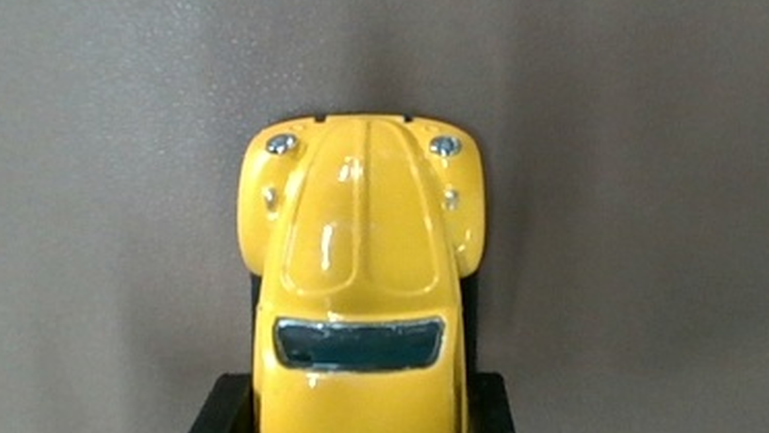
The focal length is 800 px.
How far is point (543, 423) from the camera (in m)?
0.17
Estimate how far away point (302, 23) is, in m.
0.16
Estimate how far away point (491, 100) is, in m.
0.17
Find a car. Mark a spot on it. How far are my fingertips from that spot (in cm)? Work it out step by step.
Where the fingertips would meet: at (358, 416), depth: about 16.4 cm
Car: at (357, 207), depth: about 14.4 cm
Ahead = object depth - fingertip depth = 14.4 - 16.4 = -2.0 cm
Right of the fingertips: about 0.1 cm
Down from the fingertips: about -4.6 cm
Straight-line distance = sqrt(ahead^2 + right^2 + down^2) = sqrt((-2.0)^2 + 0.1^2 + (-4.6)^2) = 5.0 cm
